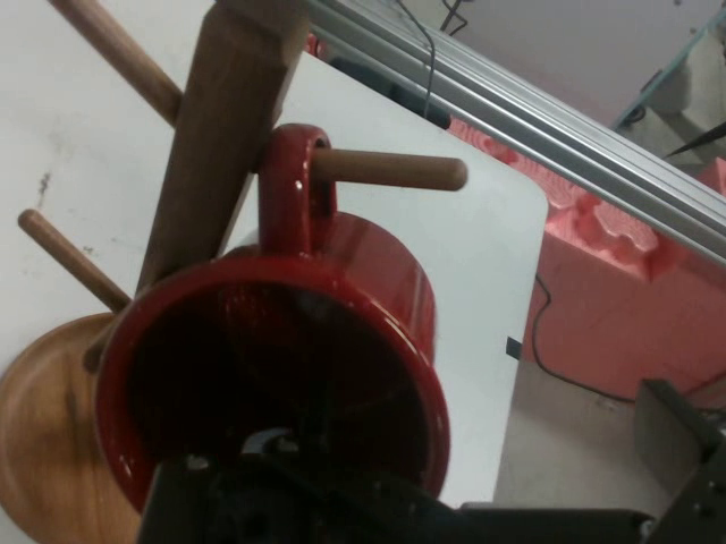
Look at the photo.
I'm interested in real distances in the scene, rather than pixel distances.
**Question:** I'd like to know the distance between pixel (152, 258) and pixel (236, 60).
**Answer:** 8.3 centimeters

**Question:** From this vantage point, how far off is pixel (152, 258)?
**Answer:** 22.3 centimeters

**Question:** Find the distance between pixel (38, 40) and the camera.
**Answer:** 53.2 centimeters

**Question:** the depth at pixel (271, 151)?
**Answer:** 19.1 centimeters

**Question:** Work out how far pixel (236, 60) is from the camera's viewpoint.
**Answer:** 16.5 centimeters

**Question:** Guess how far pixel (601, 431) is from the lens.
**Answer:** 132.3 centimeters

